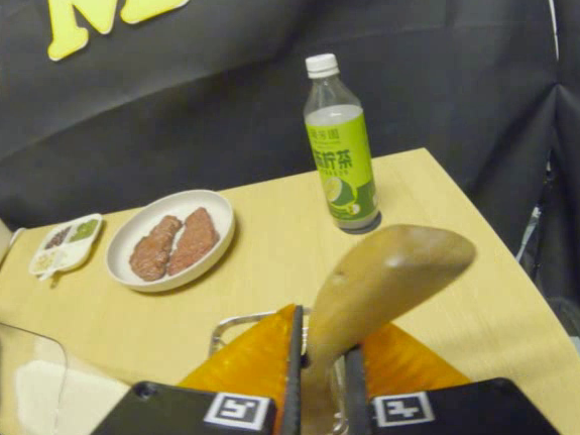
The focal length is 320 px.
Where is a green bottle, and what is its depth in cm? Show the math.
Location: (332, 110)
Edge pixels: (312, 149), (367, 138)
Span in the image = √((367 − 312)² + (149 − 138)²) = 56 px
Actual span ≈ 5.7 cm
Distance from the camera = focal length × actual span / span in the image = 320 × 5.7 / 56 = 32.6 cm
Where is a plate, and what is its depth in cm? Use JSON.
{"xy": [176, 206], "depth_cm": 47.8}
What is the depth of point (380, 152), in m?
0.665
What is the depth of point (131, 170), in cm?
62.7
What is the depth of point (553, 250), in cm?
75.9
